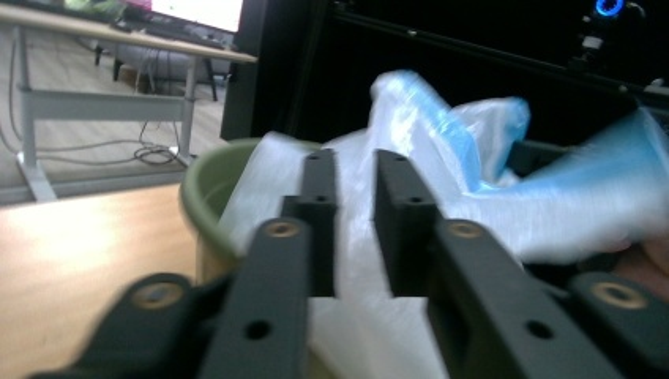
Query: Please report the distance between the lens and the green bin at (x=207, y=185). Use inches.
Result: I'd estimate 9.7 in.
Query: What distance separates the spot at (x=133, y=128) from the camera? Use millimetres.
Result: Depth: 2356 mm.
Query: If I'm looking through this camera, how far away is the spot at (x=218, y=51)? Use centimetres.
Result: About 162.7 cm from the camera.
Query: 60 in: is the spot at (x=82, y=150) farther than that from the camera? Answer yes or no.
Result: yes
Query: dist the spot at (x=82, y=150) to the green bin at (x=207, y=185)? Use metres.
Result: I'd say 2.127 m.
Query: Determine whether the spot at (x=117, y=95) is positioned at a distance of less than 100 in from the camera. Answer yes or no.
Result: yes
